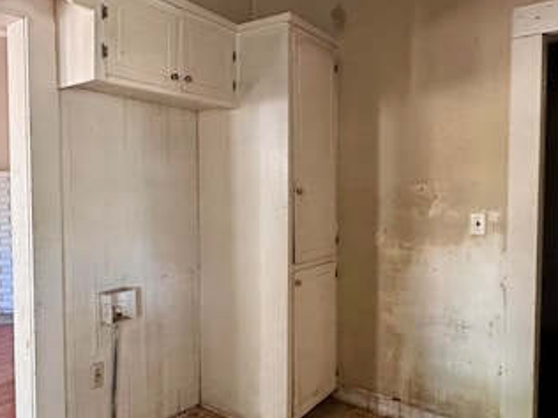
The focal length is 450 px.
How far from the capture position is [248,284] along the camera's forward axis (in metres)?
2.54

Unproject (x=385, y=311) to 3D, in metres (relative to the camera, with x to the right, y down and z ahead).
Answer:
(0.60, 0.61, 2.80)

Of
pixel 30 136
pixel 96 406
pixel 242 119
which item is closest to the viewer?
pixel 30 136

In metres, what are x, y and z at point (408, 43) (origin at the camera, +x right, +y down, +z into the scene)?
(0.70, -0.93, 2.67)

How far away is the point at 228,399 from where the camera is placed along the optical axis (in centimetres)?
266

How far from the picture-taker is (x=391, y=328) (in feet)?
9.16

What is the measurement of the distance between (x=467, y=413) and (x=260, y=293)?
127 cm

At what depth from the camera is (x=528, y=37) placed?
2.35 metres

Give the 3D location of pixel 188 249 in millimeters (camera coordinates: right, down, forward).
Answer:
(-561, 242, 2646)

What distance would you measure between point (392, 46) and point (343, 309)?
5.24ft

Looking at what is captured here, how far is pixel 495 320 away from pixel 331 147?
4.15ft

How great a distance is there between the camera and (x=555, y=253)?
397cm

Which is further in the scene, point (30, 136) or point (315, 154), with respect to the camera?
point (315, 154)

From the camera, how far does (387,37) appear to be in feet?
8.94

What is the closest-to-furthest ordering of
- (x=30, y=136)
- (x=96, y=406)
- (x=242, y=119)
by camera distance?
(x=30, y=136) → (x=96, y=406) → (x=242, y=119)

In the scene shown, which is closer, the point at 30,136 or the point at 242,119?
the point at 30,136

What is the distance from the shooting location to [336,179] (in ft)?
9.44

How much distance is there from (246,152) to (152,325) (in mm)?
1092

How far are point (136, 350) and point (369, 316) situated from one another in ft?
4.59

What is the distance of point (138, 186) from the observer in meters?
2.32

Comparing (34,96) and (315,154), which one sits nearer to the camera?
(34,96)

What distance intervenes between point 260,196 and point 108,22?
3.74 ft

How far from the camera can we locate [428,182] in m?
2.65
